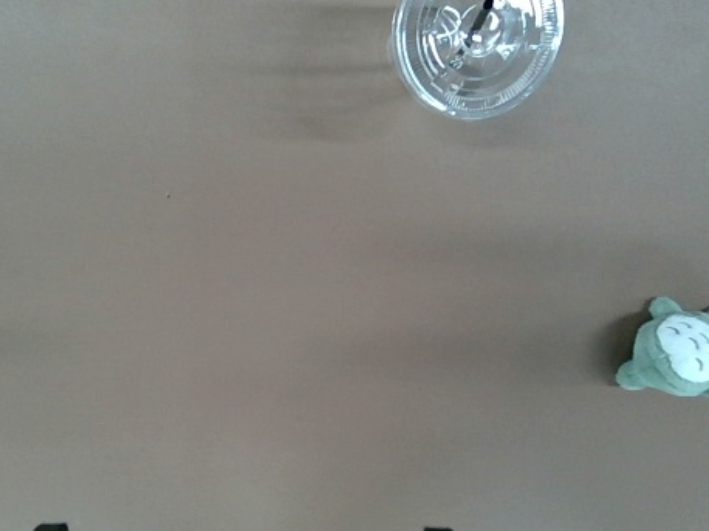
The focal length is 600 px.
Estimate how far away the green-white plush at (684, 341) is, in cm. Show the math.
Physical size ≈ 7.5 cm
Opposite edges: (677, 395), (689, 312)
Size in pixels = √((689 - 677)² + (395 - 312)²) = 84 px
Distance = focal length × physical size / size in pixels = 600 × 7.5 / 84 = 53.6 cm
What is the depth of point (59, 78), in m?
0.48
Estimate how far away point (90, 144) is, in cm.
50.0
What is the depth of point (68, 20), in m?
0.47
